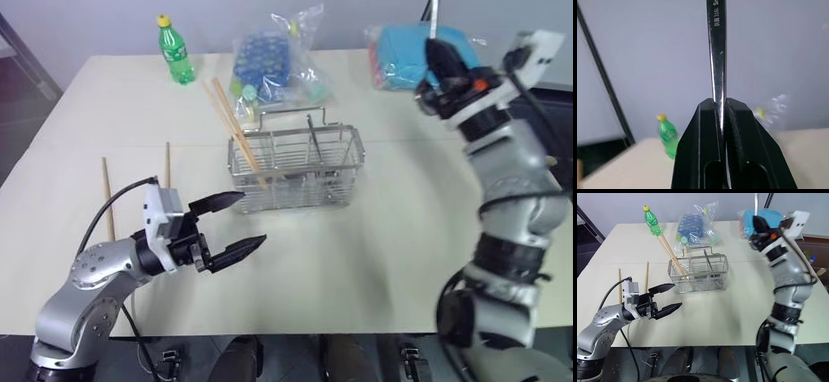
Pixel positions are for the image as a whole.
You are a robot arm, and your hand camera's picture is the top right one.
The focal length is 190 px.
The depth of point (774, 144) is 7 cm.
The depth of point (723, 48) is 10 cm.
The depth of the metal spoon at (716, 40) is 10 cm.
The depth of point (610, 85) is 97 cm.
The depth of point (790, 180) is 6 cm.
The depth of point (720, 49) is 10 cm.
